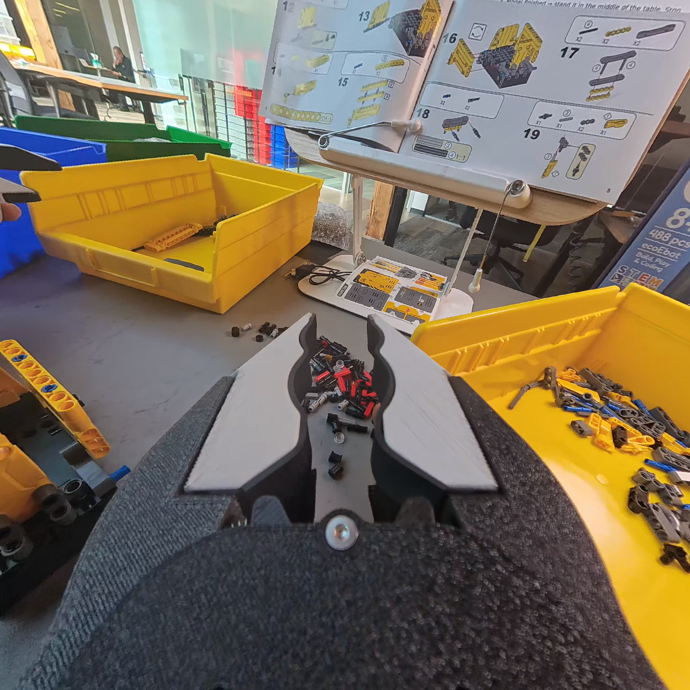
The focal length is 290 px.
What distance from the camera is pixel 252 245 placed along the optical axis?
32.0 centimetres

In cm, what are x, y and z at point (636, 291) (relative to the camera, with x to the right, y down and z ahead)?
(28.8, -5.3, 28.6)

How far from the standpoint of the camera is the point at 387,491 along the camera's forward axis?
76 millimetres

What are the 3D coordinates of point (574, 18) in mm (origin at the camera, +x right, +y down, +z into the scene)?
(179, -254, 225)

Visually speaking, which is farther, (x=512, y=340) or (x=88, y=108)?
(x=88, y=108)

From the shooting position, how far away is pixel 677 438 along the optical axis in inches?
10.35

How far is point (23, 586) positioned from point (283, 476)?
0.532ft

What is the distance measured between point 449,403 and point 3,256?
46.2 cm

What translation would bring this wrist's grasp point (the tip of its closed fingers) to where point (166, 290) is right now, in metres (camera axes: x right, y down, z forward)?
(-0.194, -0.045, 0.163)

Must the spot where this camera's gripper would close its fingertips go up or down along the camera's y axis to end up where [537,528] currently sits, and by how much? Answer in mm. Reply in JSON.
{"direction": "down", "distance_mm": 50}

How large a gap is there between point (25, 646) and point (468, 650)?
0.630 ft

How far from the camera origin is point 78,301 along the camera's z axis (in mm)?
301

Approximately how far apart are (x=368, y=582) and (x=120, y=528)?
0.048 metres

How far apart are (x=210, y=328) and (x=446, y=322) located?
235mm

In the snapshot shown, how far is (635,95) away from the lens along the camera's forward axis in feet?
0.710

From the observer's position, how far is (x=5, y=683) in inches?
4.48

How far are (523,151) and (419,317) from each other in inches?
7.26

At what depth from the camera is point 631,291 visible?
0.289 m

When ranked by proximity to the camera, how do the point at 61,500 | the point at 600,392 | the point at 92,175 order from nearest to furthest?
the point at 61,500
the point at 600,392
the point at 92,175

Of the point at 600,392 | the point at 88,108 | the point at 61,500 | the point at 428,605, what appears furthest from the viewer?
the point at 88,108

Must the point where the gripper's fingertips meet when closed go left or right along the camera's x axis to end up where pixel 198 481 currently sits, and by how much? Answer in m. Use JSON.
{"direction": "left", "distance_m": 0.032}

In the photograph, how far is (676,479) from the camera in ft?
0.734

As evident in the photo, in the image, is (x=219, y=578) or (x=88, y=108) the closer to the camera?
(x=219, y=578)

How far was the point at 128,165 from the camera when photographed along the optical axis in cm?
36.8

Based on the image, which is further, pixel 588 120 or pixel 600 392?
pixel 600 392

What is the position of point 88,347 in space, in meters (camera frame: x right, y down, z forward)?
(-0.226, 0.002, 0.255)

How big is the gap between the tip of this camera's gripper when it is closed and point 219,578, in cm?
12.0
